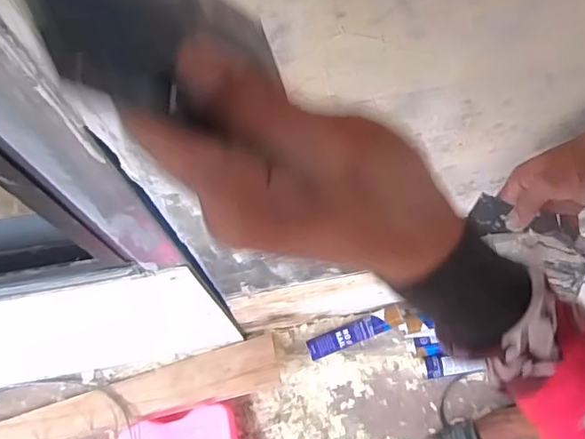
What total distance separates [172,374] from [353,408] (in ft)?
1.260

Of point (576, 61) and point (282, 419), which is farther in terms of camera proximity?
point (282, 419)

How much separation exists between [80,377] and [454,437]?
795 millimetres

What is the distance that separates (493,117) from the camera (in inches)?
18.17

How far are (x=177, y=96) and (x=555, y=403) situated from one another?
209 millimetres

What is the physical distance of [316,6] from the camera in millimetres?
312

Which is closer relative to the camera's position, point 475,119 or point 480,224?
point 475,119

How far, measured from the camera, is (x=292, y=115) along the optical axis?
18.8 cm

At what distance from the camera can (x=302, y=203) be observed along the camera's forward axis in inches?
7.05

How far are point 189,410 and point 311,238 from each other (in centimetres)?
101.7

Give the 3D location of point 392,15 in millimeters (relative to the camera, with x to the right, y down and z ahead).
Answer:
(65, -129, 323)

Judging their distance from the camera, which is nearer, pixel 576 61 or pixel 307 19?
pixel 307 19

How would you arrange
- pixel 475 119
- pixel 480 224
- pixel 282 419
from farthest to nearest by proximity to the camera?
1. pixel 282 419
2. pixel 480 224
3. pixel 475 119

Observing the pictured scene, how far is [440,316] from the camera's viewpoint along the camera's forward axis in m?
0.232

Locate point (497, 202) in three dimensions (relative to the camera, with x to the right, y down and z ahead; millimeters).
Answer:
(211, -18, 511)

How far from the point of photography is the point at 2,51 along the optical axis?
31.3cm

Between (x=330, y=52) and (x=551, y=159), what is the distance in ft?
0.845

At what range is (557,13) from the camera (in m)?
0.342

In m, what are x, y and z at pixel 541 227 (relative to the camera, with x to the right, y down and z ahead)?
(0.257, 0.009, 0.507)

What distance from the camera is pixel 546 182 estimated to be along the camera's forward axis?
0.463m

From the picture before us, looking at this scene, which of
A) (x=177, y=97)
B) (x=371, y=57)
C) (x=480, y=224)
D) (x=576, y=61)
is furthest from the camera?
(x=480, y=224)

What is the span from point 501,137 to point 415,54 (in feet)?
0.605

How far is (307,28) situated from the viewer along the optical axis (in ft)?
1.079
